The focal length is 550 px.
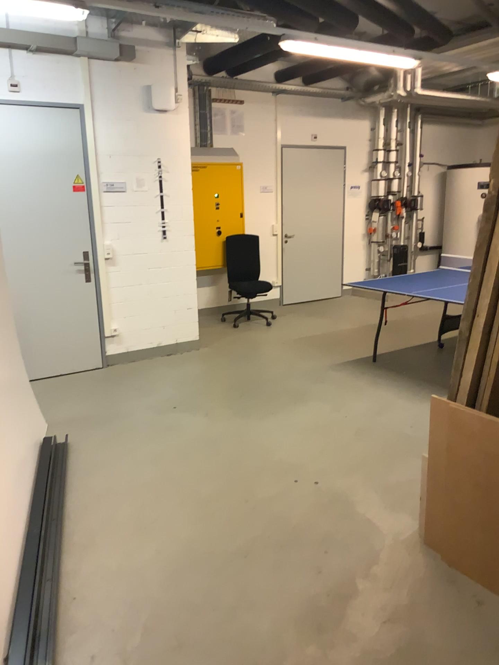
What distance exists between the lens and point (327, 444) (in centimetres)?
349

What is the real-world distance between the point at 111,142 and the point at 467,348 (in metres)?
3.89

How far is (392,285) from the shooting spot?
489 cm

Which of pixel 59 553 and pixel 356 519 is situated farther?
pixel 356 519

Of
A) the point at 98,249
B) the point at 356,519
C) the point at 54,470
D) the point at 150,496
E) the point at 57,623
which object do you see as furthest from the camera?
the point at 98,249

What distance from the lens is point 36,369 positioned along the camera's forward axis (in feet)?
16.0

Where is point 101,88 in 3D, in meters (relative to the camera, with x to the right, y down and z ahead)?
(-1.29, -2.08, 4.84)

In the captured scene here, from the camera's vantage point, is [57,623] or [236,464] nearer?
[57,623]

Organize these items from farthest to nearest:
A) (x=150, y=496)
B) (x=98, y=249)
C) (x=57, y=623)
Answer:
(x=98, y=249) > (x=150, y=496) > (x=57, y=623)

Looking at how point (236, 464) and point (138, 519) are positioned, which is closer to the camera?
point (138, 519)

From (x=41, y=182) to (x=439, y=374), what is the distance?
12.3 feet

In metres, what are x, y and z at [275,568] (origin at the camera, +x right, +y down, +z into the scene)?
(0.11, 1.03, 2.33)

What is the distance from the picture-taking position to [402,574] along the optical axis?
2285 mm

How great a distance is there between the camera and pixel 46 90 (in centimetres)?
455

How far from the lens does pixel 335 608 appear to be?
2102mm

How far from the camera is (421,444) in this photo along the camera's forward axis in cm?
346

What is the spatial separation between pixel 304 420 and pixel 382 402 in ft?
2.25

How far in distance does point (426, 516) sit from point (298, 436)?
129 cm

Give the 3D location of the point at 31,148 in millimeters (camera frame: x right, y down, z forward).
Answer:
(-1795, -1464, 4555)

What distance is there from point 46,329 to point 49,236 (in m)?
0.82

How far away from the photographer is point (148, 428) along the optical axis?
3.80 meters

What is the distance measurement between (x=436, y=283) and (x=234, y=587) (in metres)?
3.45

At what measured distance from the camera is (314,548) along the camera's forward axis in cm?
246
